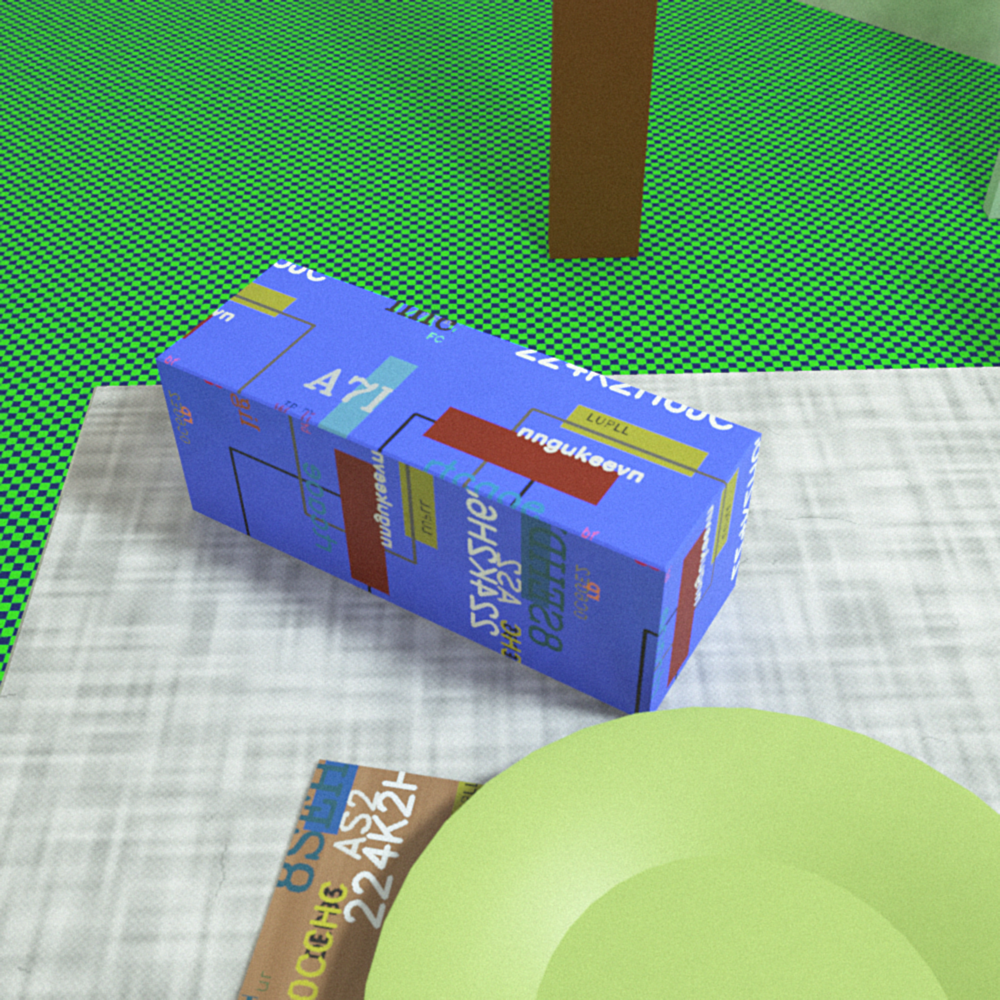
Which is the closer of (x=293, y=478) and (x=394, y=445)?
(x=394, y=445)

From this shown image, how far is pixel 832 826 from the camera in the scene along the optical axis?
37.2 cm

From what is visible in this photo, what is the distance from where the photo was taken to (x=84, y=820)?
0.389m

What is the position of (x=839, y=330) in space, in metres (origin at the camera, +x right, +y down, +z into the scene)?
(0.539, -0.269, 2.063)

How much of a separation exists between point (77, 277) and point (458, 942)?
2034 millimetres

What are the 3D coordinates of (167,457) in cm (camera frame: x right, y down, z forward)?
(-12.9, -1.6, 50.3)

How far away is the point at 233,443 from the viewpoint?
43.8 centimetres

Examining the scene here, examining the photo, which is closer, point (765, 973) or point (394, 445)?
point (765, 973)

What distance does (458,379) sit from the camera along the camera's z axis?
16.57 inches

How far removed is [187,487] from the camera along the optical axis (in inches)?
18.62

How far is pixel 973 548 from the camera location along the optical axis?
0.464 m

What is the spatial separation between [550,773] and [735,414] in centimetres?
19.7

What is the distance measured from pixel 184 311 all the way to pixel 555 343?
609 millimetres

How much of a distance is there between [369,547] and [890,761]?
177mm

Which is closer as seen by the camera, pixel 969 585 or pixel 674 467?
pixel 674 467

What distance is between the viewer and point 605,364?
200.8 centimetres

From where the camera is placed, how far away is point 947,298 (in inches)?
83.48
